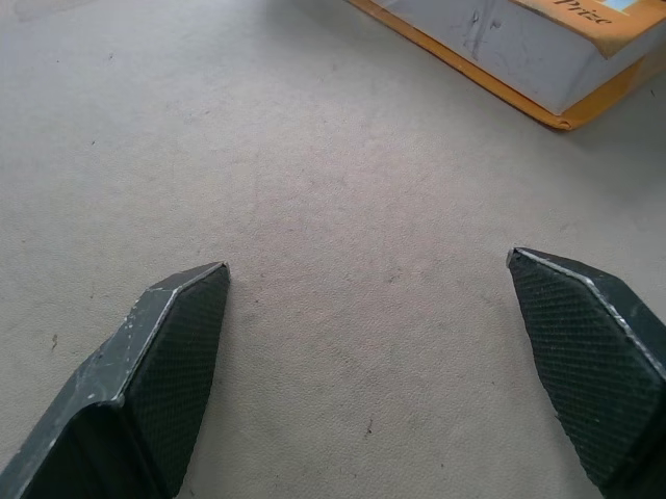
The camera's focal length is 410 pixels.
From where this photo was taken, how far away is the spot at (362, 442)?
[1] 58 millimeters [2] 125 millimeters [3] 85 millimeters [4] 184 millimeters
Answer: 3
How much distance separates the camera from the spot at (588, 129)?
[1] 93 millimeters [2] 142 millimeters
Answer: 2
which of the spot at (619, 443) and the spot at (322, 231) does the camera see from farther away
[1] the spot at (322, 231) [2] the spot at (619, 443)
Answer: 1
